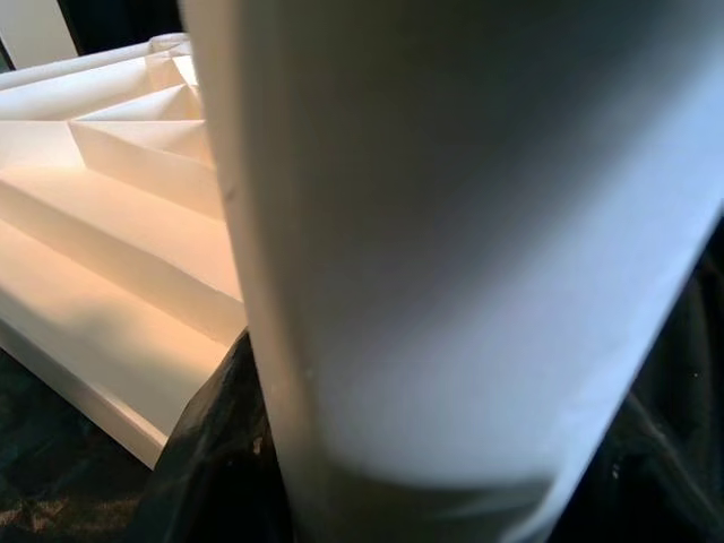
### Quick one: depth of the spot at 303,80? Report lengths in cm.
I'd estimate 4.5 cm.

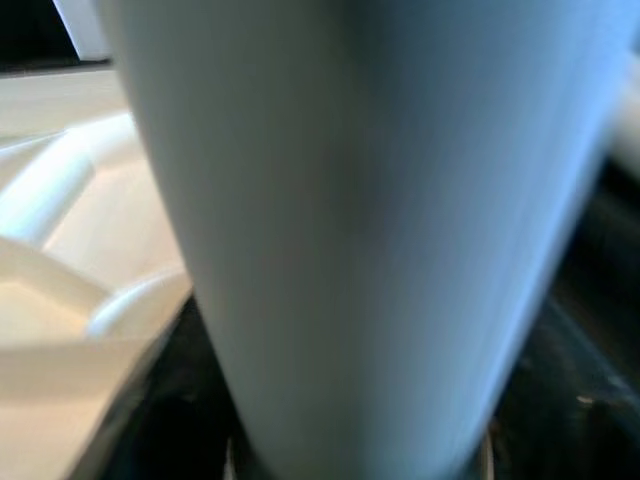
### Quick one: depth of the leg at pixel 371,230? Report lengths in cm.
I'd estimate 5.0 cm.

